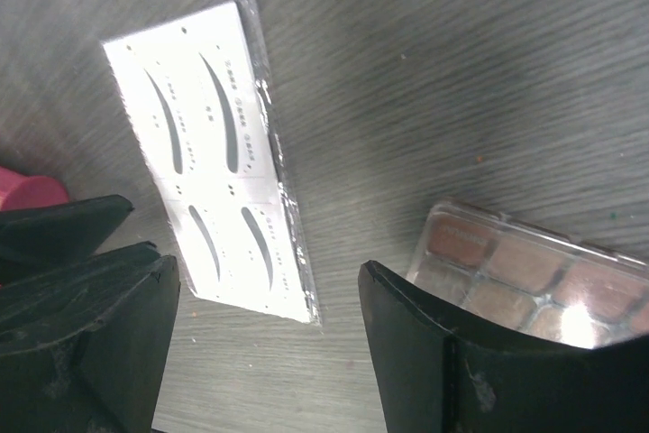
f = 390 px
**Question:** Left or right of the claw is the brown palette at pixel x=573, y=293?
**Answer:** Right, judging by the image.

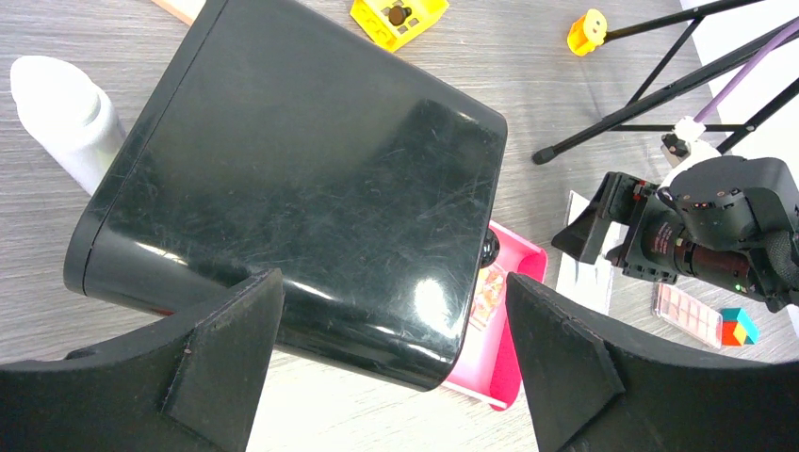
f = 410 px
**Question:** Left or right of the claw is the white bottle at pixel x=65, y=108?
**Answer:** Left, judging by the image.

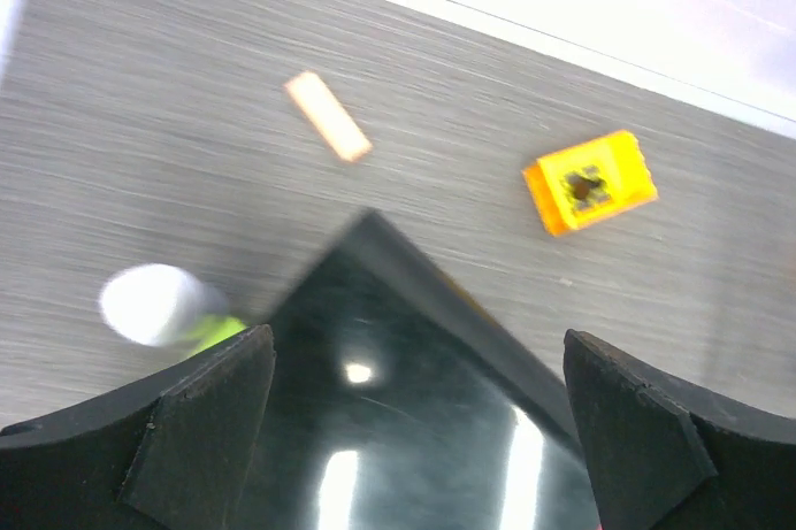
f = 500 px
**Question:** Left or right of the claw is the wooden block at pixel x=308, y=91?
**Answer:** Left, judging by the image.

